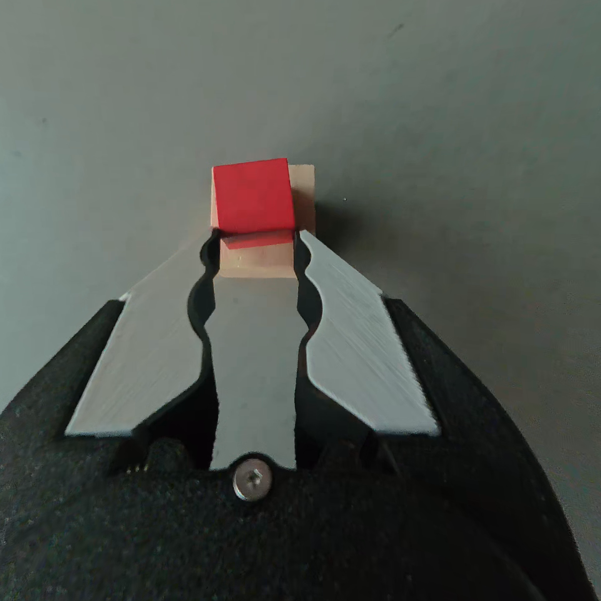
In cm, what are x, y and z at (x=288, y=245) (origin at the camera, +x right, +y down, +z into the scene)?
(-0.7, -2.7, 15.9)

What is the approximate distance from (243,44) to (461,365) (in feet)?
0.78

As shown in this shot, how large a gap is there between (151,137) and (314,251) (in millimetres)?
160

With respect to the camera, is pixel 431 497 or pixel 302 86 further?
pixel 302 86

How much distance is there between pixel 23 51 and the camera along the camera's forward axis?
192 mm

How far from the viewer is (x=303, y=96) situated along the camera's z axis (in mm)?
210

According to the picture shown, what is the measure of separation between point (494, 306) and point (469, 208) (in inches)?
2.43

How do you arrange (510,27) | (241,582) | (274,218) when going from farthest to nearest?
1. (510,27)
2. (274,218)
3. (241,582)

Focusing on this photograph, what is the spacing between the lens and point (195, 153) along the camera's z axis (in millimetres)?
203

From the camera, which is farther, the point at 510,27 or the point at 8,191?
the point at 510,27

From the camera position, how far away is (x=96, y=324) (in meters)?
0.08

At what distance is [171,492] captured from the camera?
0.05 metres

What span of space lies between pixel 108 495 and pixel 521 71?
0.993ft

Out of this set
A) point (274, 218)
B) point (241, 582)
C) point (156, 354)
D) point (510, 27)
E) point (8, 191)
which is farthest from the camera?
point (510, 27)

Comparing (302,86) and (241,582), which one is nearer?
(241,582)

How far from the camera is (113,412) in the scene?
64 millimetres

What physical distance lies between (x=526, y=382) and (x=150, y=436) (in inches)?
8.75

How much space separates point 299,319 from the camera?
208 mm

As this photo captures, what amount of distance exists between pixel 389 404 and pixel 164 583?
0.05 m

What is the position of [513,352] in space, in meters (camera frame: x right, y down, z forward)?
(0.123, 0.028, 0.219)

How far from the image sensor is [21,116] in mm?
192

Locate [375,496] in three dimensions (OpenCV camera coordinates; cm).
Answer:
(1.0, 2.9, 5.5)

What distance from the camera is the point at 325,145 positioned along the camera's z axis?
0.693 feet
